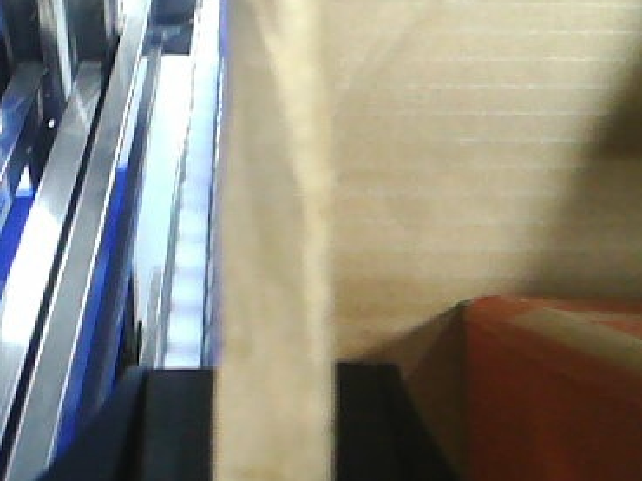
Input: Estimate how far from the lens the open cardboard box at [526, 91] is. Use inches. Round it.
Output: 10 in.
Input: Tell me the distance from the viewpoint to the point at [264, 377]. Use inches. Round it.
Output: 3 in.
Input: What distance separates the point at [380, 254] from the camera? Use inches. Round it.
Output: 10 in.
Input: I want to know how far the point at [528, 155] is from the camera. Use inches. Round it.
Output: 10 in.
Input: The point at [526, 294] — depth? Use inches. Round it.
Output: 11 in.
